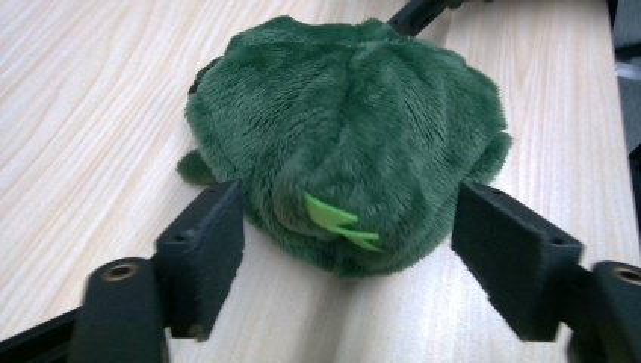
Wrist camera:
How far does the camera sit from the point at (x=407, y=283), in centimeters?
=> About 17.0 centimeters.
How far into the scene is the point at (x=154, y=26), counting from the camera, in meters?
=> About 0.255 meters.
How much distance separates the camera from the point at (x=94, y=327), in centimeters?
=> About 5.2 centimeters.
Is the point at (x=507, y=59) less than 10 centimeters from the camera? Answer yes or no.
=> No.
